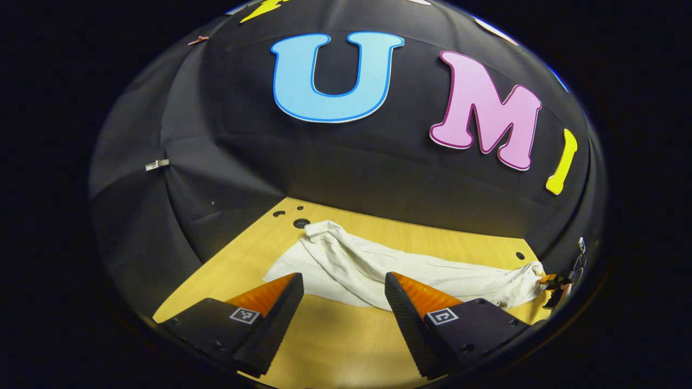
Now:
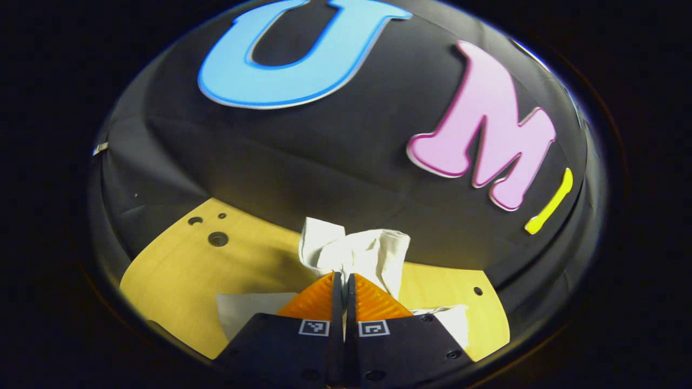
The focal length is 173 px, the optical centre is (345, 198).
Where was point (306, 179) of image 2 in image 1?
[371, 165]
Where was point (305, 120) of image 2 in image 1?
[365, 127]
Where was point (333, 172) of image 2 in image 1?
[388, 157]
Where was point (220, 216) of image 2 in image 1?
[299, 208]
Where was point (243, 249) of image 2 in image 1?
hidden
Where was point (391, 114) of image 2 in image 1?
[414, 116]
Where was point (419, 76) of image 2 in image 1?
[424, 90]
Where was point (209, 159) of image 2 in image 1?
[292, 161]
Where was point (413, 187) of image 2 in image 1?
[440, 159]
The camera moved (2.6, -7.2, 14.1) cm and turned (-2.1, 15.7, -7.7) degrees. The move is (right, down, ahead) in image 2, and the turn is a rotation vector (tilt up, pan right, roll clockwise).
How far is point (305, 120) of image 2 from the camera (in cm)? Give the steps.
Match in image 1: (365, 127)
Lens distortion: too large to triangulate
Depth: about 20.2 cm
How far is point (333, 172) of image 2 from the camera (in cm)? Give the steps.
Match in image 1: (388, 157)
Lens distortion: too large to triangulate
Depth: about 25.4 cm
